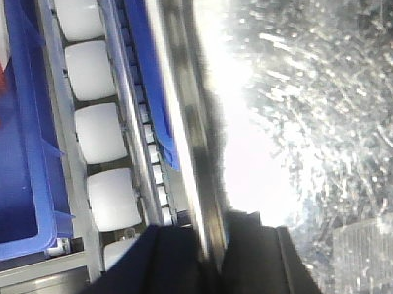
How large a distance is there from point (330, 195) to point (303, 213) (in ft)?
0.04

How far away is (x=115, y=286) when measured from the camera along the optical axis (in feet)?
0.29

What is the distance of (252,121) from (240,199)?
0.03m

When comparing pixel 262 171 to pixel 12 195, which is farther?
pixel 12 195

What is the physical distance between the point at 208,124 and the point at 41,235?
0.42 metres

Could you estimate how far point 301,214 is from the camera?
0.515 ft

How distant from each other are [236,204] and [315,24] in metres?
0.06

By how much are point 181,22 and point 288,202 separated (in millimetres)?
65

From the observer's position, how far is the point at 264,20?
0.15 metres

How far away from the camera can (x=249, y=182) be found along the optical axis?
0.15 metres

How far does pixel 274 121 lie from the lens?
0.15 meters

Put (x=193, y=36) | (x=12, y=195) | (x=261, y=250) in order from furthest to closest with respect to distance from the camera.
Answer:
(x=12, y=195), (x=193, y=36), (x=261, y=250)

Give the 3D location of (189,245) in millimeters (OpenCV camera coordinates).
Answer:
(-2, 22, 110)

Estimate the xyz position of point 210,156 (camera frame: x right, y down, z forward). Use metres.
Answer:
(0.004, 0.003, 0.143)

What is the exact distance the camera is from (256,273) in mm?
92

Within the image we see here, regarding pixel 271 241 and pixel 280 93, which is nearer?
pixel 271 241

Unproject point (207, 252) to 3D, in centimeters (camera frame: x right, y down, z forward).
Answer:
(0.2, 2.4, 11.1)

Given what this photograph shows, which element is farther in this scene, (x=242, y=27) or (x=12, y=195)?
(x=12, y=195)

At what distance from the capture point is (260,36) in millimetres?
151

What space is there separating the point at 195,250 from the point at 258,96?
0.06m

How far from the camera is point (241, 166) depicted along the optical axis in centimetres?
14.9

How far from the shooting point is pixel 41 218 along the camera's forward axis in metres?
0.54

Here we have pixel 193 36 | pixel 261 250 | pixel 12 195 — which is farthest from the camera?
pixel 12 195
